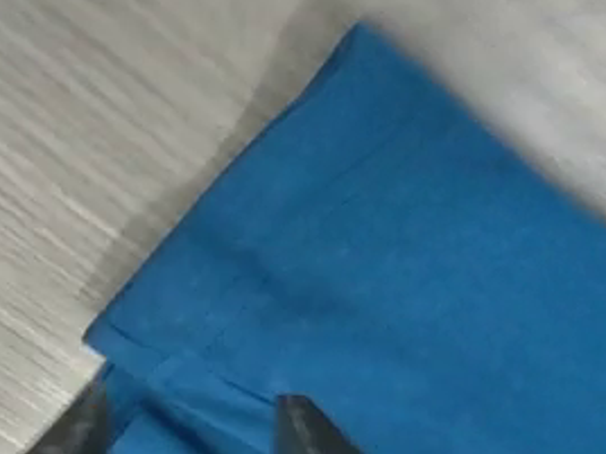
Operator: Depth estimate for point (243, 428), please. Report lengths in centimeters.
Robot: 23.7 cm
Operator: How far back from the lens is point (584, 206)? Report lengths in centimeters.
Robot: 22.9 cm
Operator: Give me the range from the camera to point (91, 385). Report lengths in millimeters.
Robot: 230 mm
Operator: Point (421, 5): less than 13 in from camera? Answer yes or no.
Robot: yes
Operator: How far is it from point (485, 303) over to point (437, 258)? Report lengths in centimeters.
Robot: 1.8 cm
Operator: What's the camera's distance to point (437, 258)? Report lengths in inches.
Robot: 9.0 in
